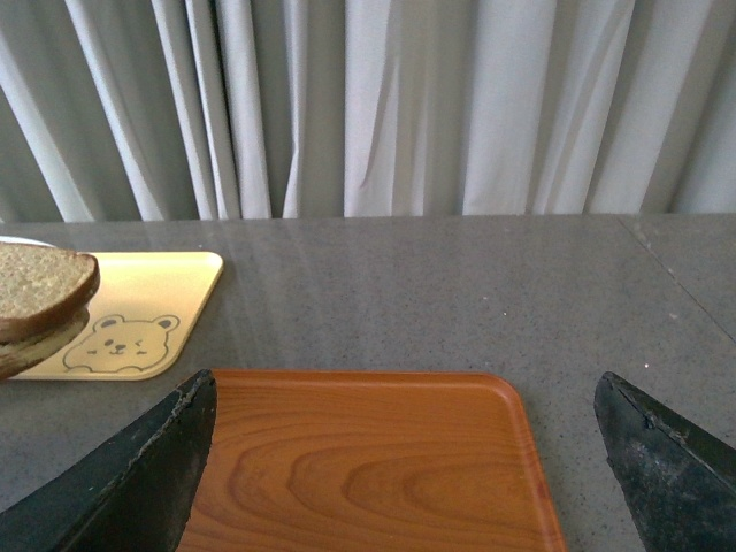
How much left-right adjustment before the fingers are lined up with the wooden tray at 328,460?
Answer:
About 4.0 cm left.
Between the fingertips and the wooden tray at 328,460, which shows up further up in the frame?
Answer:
In the frame, the fingertips appear further up.
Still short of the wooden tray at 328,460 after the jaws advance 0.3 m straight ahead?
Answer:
No
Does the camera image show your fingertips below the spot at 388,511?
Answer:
No.
